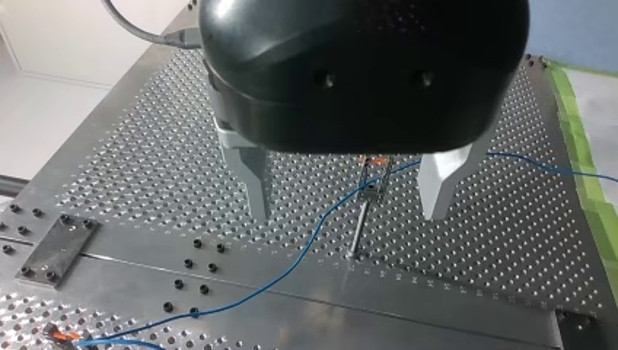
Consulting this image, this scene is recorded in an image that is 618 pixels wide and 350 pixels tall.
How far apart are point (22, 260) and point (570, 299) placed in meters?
0.666

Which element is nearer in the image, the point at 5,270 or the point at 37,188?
the point at 5,270

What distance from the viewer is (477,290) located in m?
0.550

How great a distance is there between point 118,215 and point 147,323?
6.56 inches

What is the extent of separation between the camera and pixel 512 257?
23.28 inches

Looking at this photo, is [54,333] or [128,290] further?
[128,290]

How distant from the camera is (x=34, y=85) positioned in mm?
1853

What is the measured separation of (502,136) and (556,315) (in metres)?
0.348

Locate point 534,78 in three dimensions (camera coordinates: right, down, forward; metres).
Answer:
(0.459, -0.231, 0.928)

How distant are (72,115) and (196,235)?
1457 mm

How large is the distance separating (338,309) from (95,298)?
27.5 cm

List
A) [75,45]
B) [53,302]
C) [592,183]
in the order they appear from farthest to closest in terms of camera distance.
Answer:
[75,45] → [592,183] → [53,302]

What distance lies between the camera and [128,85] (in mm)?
784

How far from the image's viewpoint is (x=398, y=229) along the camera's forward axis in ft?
1.994

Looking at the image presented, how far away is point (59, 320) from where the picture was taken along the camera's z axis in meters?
0.477

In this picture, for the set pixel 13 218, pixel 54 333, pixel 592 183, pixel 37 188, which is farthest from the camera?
pixel 592 183

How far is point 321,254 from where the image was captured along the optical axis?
0.568 metres

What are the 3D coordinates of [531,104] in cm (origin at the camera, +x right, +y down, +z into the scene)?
(41.9, -16.3, 85.8)

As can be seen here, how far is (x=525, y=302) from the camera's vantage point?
54.5cm

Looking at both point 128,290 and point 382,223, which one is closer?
point 128,290

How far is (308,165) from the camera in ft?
2.236

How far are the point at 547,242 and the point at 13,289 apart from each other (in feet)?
2.201

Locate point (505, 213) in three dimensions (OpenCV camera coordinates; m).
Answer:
(0.278, 0.036, 0.647)
